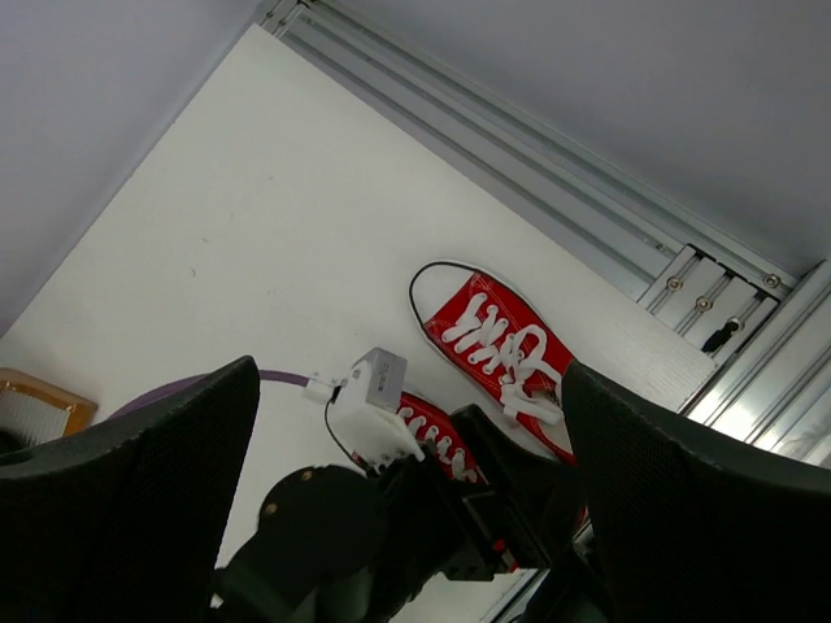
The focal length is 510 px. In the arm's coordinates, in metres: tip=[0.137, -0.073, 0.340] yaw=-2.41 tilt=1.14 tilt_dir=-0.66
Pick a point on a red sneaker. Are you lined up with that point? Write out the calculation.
Red sneaker: pixel (471, 317)
Spot straight below the gripper: (536, 408)
Offset right in the picture ~ -0.055 m
Offset up in the picture ~ 0.078 m
Picture right, in the arm's axes = (cos(yaw), sin(yaw)) = (cos(-2.41), sin(-2.41)) = (-0.744, -0.668)
Picture up, in the arm's axes = (-sin(yaw), cos(yaw)) = (0.668, -0.744)
Move = offset right * picture right + offset up * picture up = -0.055 * (-0.744, -0.668) + 0.078 * (0.668, -0.744) = (0.093, -0.021) m
New position = tip + move = (0.137, -0.073) + (0.093, -0.021) = (0.230, -0.094) m
Distance to move = sqrt(0.093**2 + (-0.021)**2) = 0.095 m
Lined up (within 0.02 m)? 0.095 >= 0.02, so no
